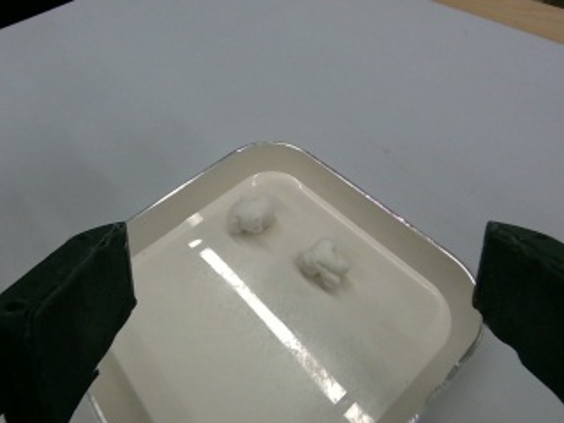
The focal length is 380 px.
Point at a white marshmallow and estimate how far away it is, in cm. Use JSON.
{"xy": [251, 217], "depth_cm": 18.9}
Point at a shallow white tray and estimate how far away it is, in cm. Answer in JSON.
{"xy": [247, 346], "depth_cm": 16.8}
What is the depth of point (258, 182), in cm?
22.6
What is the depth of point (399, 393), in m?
0.150
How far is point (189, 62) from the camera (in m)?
0.316
